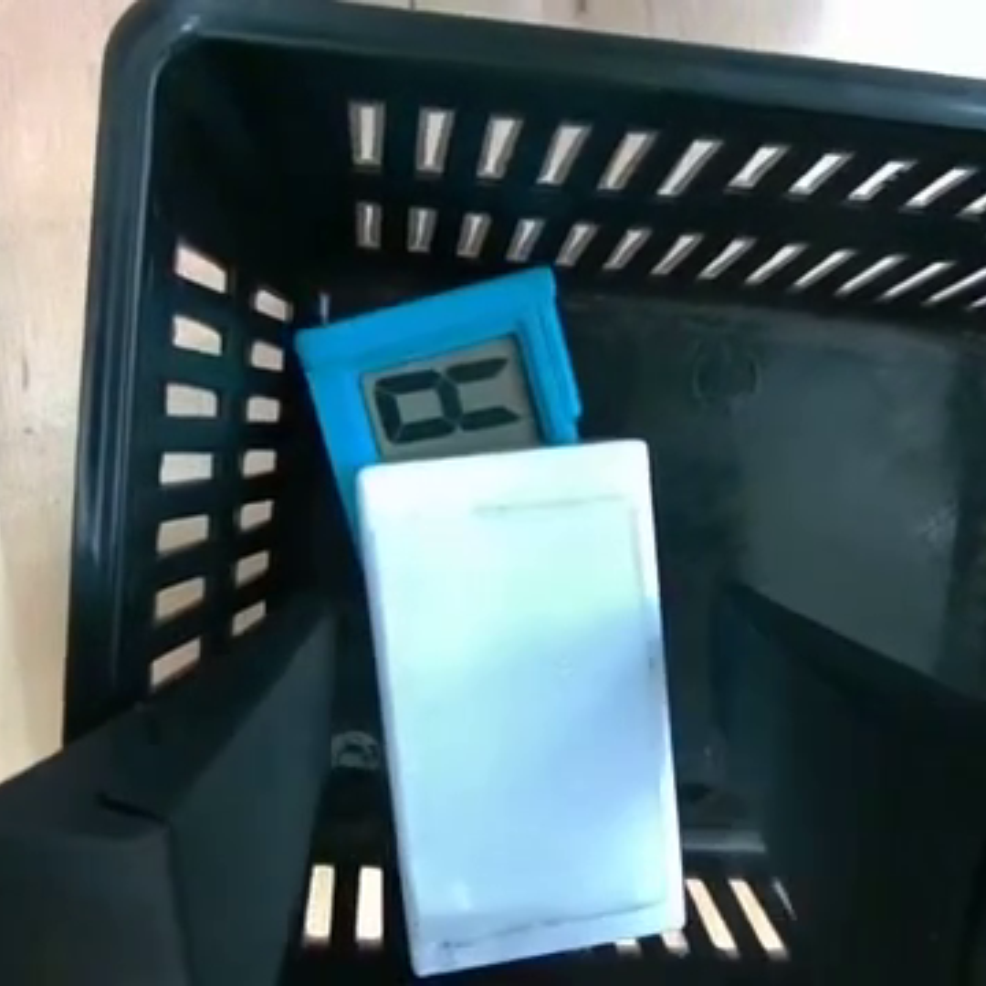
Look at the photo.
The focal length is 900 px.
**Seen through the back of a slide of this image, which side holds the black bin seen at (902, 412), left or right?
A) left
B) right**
A

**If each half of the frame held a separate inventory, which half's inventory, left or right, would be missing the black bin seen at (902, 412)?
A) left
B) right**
A

